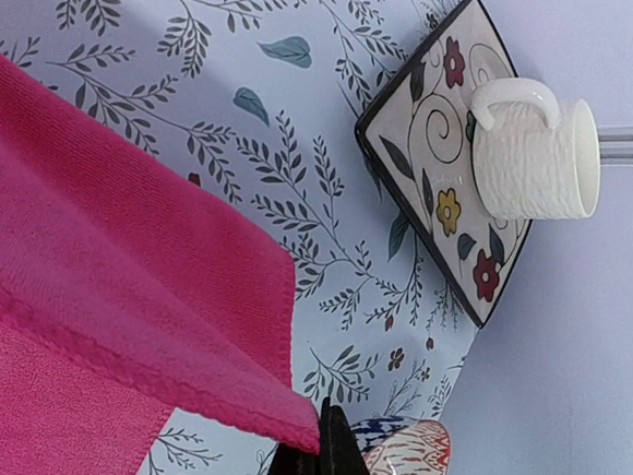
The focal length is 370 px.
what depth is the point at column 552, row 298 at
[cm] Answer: About 31.4 centimetres from the camera.
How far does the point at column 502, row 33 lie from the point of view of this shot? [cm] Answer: The camera is 29.4 centimetres from the point at column 502, row 33.
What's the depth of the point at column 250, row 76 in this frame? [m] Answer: I'd estimate 0.167 metres.
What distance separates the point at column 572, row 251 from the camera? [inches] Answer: Estimated at 12.7 inches.
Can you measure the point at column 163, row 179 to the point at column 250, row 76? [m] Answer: About 0.073 metres.
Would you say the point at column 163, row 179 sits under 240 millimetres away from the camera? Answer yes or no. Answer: yes
